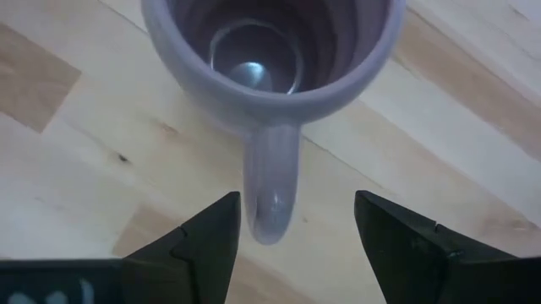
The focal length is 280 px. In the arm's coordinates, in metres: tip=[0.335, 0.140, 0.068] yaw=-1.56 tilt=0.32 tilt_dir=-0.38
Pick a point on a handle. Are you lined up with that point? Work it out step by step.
Handle: pixel (273, 143)
Going straight down, the gripper lands at: (272, 172)
Error right in the picture ~ -0.012 m
Error up in the picture ~ 0.023 m
Picture right, in the arm's axes = (cos(yaw), sin(yaw)) = (cos(-1.56), sin(-1.56)) = (0.011, -1.000)
Picture up, in the arm's axes = (-sin(yaw), cos(yaw)) = (1.000, 0.011)
Move = error right * picture right + error up * picture up = -0.012 * (0.011, -1.000) + 0.023 * (1.000, 0.011) = (0.023, 0.012) m
Target = tip + move = (0.335, 0.140) + (0.023, 0.012) = (0.358, 0.152) m
Length of the move = sqrt(0.023**2 + 0.012**2) = 0.026 m
Lined up (within 0.02 m)? 0.026 >= 0.02, so no
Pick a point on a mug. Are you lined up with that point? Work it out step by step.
Mug: pixel (273, 60)
Going straight down, the gripper lands at: (272, 172)
Error right in the picture ~ 0.001 m
Error up in the picture ~ 0.076 m
Picture right, in the arm's axes = (cos(yaw), sin(yaw)) = (cos(-1.56), sin(-1.56)) = (0.011, -1.000)
Picture up, in the arm's axes = (-sin(yaw), cos(yaw)) = (1.000, 0.011)
Move = error right * picture right + error up * picture up = 0.001 * (0.011, -1.000) + 0.076 * (1.000, 0.011) = (0.076, 0.000) m
Target = tip + move = (0.335, 0.140) + (0.076, 0.000) = (0.411, 0.140) m
Length of the move = sqrt(0.076**2 + 0.000**2) = 0.076 m
Lined up (within 0.02 m)? 0.076 >= 0.02, so no
